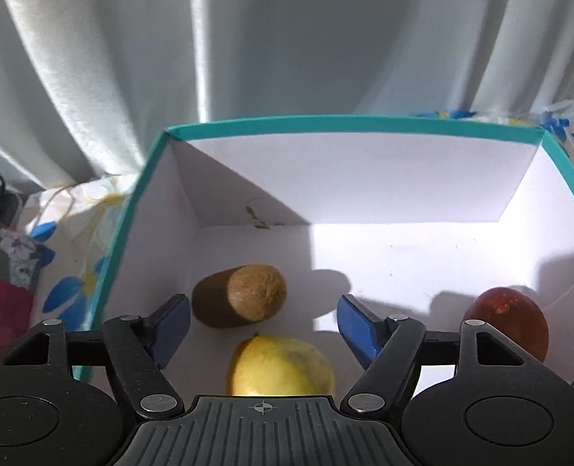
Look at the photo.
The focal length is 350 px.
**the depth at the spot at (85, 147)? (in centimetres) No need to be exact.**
31 centimetres

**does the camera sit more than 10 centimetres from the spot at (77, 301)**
Yes

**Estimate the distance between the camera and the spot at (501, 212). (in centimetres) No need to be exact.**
28 centimetres

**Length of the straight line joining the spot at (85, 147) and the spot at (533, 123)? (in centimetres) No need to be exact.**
56 centimetres

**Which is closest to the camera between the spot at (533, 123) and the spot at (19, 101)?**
The spot at (19, 101)

